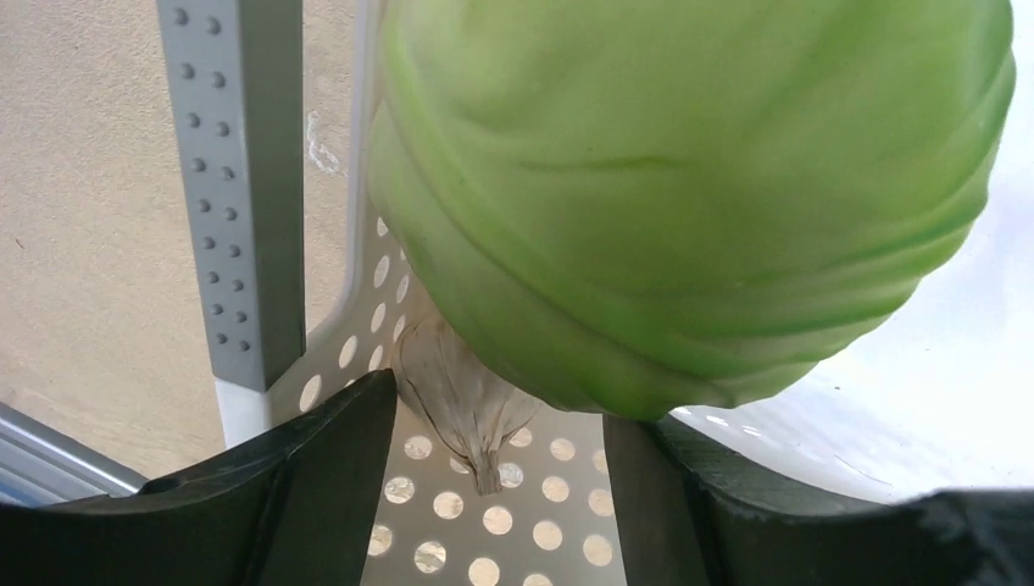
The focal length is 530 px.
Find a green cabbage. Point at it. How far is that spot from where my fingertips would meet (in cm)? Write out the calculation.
Where the fingertips would meet: pixel (497, 382), depth: about 14.8 cm
Green cabbage: pixel (683, 183), depth: about 6.1 cm
Forward = object depth - fingertip depth = 6.1 - 14.8 = -8.7 cm
Right of the fingertips: about 2.6 cm
Down from the fingertips: about -3.7 cm
Straight-line distance = sqrt(forward^2 + right^2 + down^2) = sqrt((-8.7)^2 + 2.6^2 + (-3.7)^2) = 9.8 cm
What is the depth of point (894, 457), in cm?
17.9
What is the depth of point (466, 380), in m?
0.14
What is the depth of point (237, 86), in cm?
6.8
